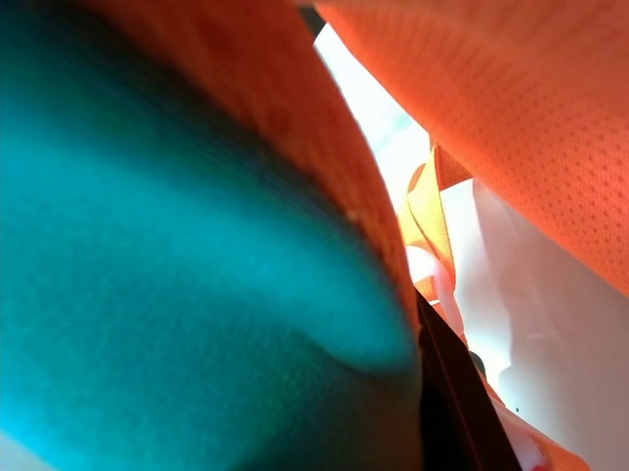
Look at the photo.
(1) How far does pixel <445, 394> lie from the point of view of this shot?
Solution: 6.4 centimetres
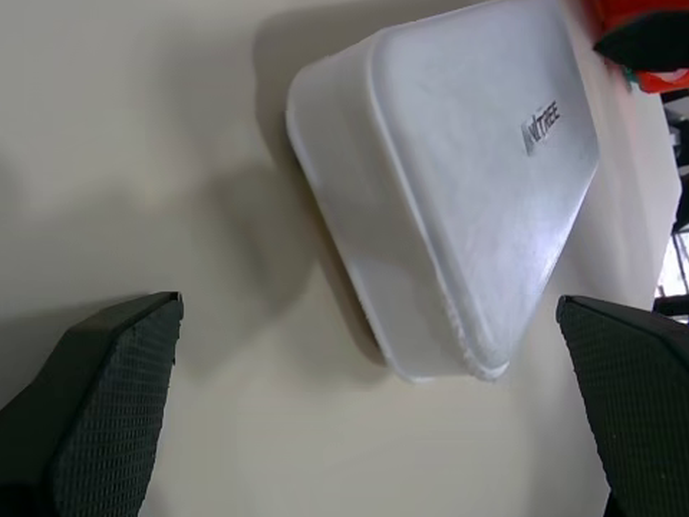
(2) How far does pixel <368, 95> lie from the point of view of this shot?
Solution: 10.7 centimetres
